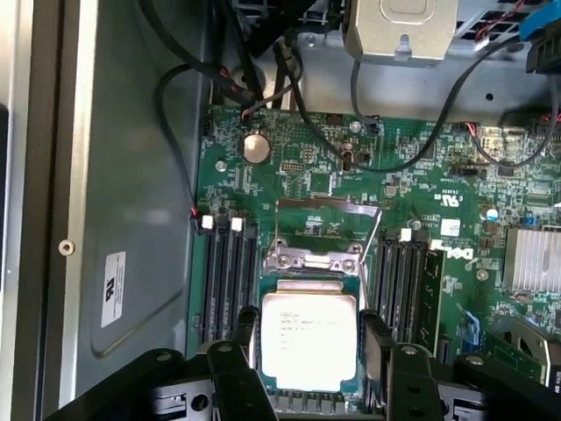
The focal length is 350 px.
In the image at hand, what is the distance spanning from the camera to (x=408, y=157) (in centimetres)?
24.9

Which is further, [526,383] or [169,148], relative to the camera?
[169,148]

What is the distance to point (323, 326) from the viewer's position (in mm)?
144

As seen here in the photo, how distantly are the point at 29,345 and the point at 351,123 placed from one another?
0.221 m

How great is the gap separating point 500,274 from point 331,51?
209 millimetres

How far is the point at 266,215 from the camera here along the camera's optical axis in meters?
0.254

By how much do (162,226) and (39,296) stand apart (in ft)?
0.325

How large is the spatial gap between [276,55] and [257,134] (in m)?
0.056

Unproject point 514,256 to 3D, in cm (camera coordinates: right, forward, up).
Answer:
(16.4, 23.8, -2.9)

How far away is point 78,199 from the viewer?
103 mm

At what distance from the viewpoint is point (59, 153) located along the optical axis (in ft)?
0.335

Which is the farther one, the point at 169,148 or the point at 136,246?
the point at 169,148

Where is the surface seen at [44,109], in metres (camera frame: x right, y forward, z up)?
(-0.070, 0.101, 0.031)

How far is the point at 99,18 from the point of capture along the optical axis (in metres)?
0.104

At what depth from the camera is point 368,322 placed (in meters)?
0.135

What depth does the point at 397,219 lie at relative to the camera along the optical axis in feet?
0.823

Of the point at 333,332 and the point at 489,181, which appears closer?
the point at 333,332
